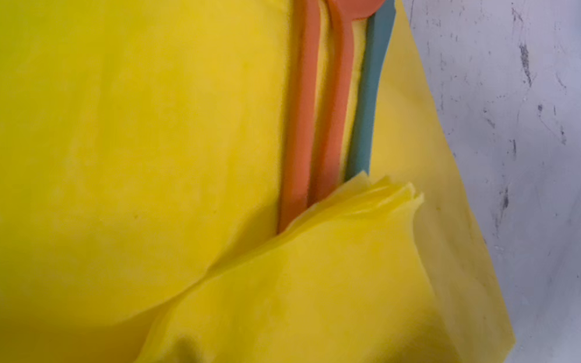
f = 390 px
Q1. Work out how far the orange fork at (300,84) is from the camera's viewpoint.
[a] 465 millimeters
[b] 245 millimeters
[c] 129 millimeters
[d] 881 millimeters
A1. c

Q2. How far back from the lens is the spot at (125,231)?
[a] 85 millimeters
[b] 26 millimeters
[c] 38 millimeters
[d] 57 millimeters
A2. a

Q3. How far into the scene is the spot at (243,282), counting from the camera?
[a] 101 millimeters
[b] 142 millimeters
[c] 200 millimeters
[d] 282 millimeters
A3. a

Q4. From the camera, how far is the spot at (243,186)?
[a] 111 millimeters
[b] 525 millimeters
[c] 241 millimeters
A4. a

Q5. The spot at (352,265): less than 60 millimeters from camera?
[a] No
[b] Yes
A5. a

Q6. From the camera, how far is the spot at (174,335)?
[a] 54 millimeters
[b] 146 millimeters
[c] 240 millimeters
[d] 89 millimeters
A6. d

